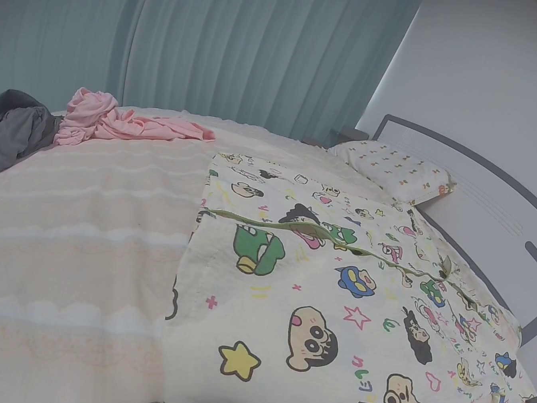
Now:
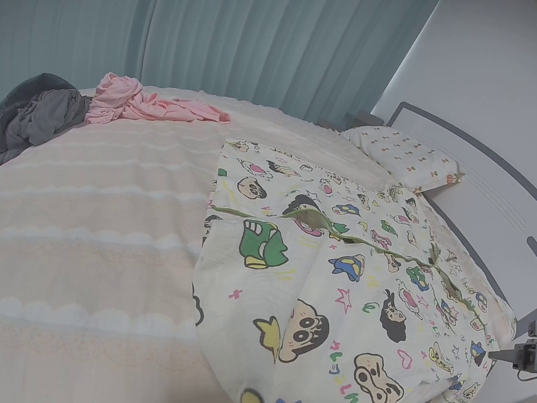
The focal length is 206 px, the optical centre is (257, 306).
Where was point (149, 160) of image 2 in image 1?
[115, 186]
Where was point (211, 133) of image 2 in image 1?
[194, 151]
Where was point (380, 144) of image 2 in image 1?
[369, 158]
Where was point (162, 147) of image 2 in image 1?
[133, 170]
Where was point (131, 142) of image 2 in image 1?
[98, 165]
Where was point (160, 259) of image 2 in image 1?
[117, 350]
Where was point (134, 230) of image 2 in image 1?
[81, 296]
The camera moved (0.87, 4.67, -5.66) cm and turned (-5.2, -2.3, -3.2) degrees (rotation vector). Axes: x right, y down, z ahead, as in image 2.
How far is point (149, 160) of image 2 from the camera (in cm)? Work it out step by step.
Same point in image 1: (115, 186)
Lens distortion: too large to triangulate
Estimated depth ≈ 23.1 cm
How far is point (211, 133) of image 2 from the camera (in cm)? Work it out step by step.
Same point in image 1: (194, 151)
Lens distortion: too large to triangulate
Estimated depth ≈ 34.4 cm
